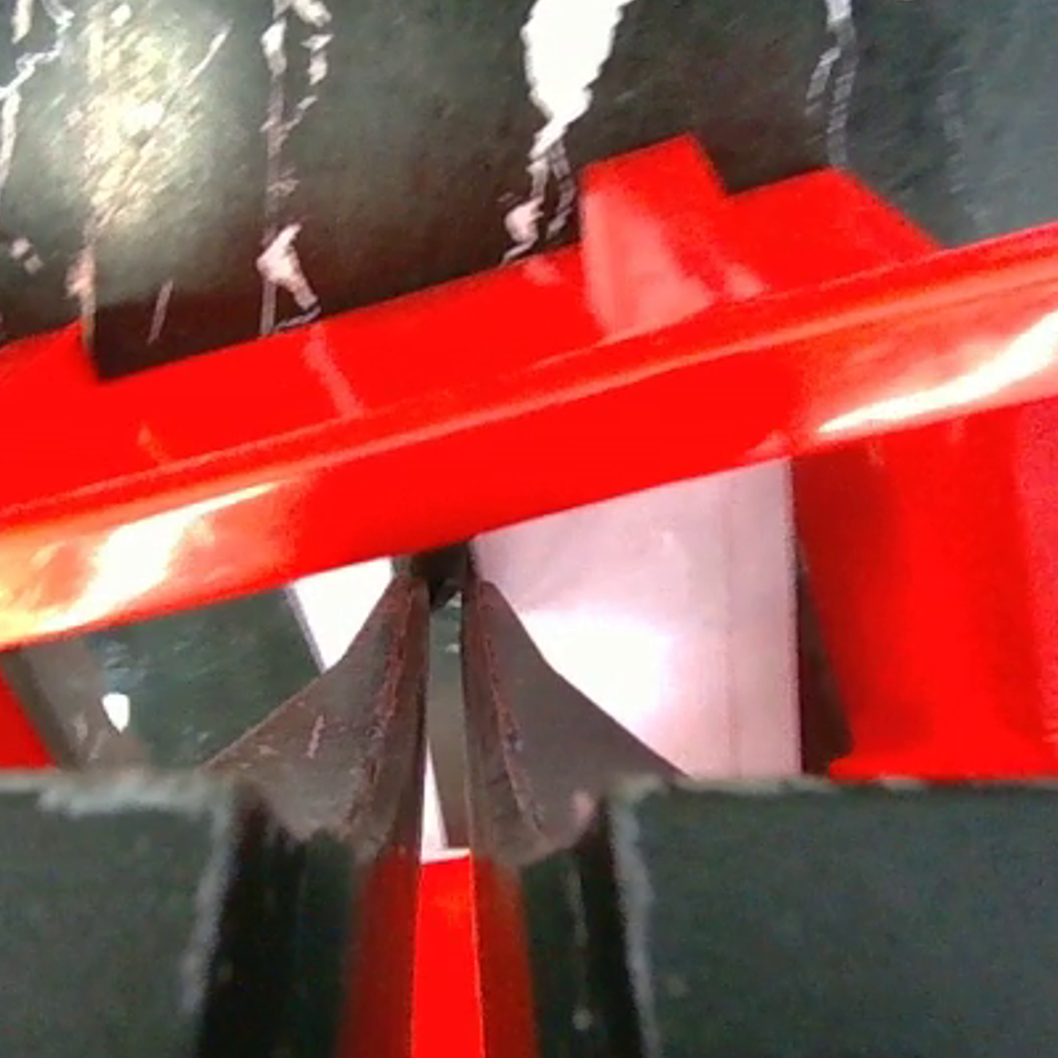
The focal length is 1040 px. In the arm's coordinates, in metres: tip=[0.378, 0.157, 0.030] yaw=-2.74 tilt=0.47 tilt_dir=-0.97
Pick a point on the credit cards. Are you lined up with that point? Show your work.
Credit cards: pixel (661, 621)
Spot straight below the gripper: (456, 563)
Gap right in the image ~ 0.032 m
Gap up in the image ~ -0.014 m
Image right, in the arm's axes = (cos(yaw), sin(yaw)) = (cos(-2.74), sin(-2.74)) = (-0.920, -0.391)
Image up, in the arm's axes = (-sin(yaw), cos(yaw)) = (0.391, -0.920)
Move = gap right * image right + gap up * image up = 0.032 * (-0.920, -0.391) + (-0.014) * (0.391, -0.920) = (-0.035, 0.000) m
New position = tip + move = (0.378, 0.157) + (-0.035, 0.000) = (0.343, 0.157) m
Length of the move = sqrt((-0.035)**2 + 0.000**2) = 0.035 m
Lined up (within 0.02 m)? 0.035 >= 0.02, so no
